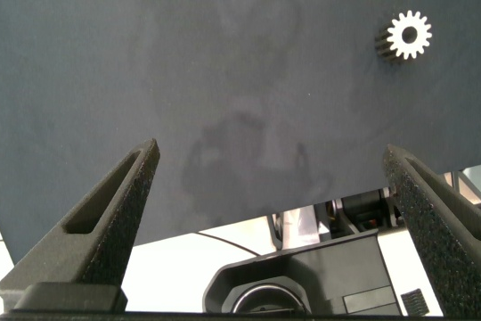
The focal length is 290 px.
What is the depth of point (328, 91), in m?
0.29
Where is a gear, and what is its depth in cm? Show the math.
Pixel: (402, 39)
Endpoints: (392, 25), (420, 54)
Span in the image = √((420 - 392)² + (54 - 25)²) = 40 px
True span ≈ 3.9 cm
Distance = focal length × true span / span in the image = 290 × 3.9 / 40 = 28.3 cm
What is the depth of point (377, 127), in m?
0.30
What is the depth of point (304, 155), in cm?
30.6
